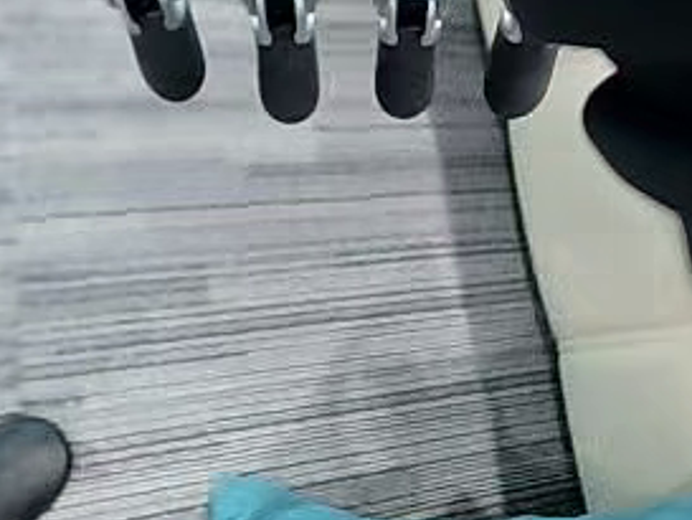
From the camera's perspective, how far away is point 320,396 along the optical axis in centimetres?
58.3

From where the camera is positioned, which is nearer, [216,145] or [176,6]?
[176,6]

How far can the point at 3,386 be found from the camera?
54.6cm

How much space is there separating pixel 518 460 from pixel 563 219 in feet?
0.632

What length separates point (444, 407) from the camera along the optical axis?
60.2 centimetres

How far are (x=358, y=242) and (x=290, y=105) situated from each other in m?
0.432

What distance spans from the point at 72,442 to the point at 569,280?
0.351m

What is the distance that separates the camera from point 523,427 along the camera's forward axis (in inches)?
24.06

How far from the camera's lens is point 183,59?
16.9 centimetres

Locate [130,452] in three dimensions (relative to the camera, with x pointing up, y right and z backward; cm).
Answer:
(-13.0, -14.5, -55.0)

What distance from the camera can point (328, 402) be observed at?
1.911 feet

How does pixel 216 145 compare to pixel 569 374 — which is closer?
pixel 569 374

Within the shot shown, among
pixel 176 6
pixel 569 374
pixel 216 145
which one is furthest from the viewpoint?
pixel 216 145

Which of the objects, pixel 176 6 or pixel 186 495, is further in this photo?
pixel 186 495

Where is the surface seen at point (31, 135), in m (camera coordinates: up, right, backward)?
(0.091, -0.229, -0.592)

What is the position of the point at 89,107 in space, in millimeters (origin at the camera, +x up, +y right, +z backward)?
(115, -192, -607)

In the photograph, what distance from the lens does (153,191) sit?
0.599 meters

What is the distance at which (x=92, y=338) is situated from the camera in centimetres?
56.3

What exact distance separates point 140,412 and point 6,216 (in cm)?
16.8

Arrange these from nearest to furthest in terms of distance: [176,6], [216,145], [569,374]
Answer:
[176,6] → [569,374] → [216,145]

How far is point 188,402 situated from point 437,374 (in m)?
0.185

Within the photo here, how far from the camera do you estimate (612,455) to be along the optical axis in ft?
1.645

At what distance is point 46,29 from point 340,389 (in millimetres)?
355
